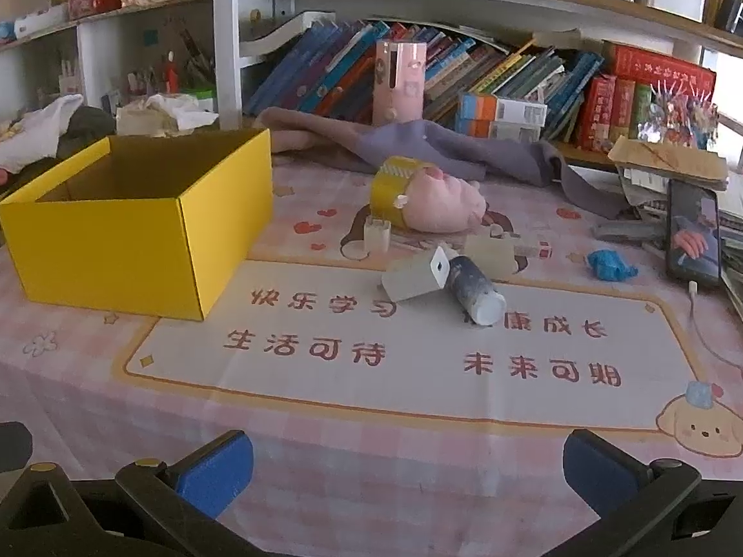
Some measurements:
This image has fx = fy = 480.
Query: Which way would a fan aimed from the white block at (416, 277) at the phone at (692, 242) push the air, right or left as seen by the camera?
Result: right
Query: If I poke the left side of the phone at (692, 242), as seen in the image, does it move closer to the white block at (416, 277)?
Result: no
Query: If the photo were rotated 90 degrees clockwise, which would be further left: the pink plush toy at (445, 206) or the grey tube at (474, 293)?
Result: the grey tube
